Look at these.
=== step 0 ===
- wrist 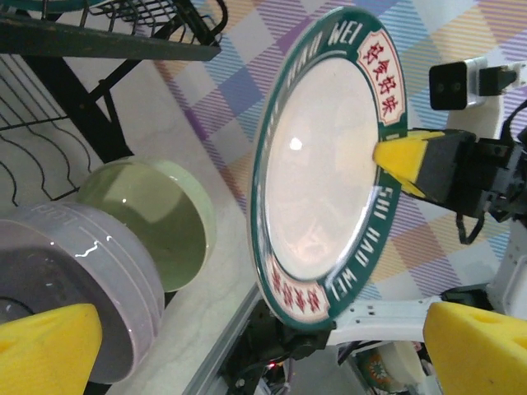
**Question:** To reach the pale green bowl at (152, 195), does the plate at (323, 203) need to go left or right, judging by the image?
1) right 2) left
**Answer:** 2

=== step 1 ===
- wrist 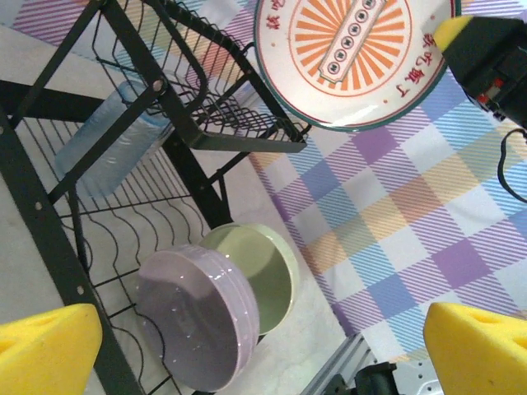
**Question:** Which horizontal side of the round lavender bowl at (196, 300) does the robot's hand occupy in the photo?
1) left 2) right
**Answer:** 2

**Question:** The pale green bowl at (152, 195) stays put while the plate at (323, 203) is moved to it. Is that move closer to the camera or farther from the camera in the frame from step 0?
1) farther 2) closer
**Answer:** 1

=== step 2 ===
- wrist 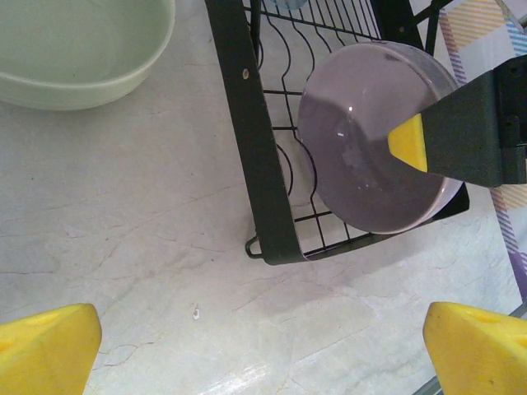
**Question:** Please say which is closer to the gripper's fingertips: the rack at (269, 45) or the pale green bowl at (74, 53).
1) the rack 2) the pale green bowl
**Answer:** 2

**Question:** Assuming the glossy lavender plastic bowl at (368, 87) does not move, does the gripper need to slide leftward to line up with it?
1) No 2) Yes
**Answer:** 1

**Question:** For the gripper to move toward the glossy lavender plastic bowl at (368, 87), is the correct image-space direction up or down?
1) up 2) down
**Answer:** 1

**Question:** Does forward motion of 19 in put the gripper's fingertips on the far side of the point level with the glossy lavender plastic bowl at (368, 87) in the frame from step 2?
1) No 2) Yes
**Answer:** 2

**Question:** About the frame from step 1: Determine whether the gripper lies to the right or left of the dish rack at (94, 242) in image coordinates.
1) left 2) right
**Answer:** 2

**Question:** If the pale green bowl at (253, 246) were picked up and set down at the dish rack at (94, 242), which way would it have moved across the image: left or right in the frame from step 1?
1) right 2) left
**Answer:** 2

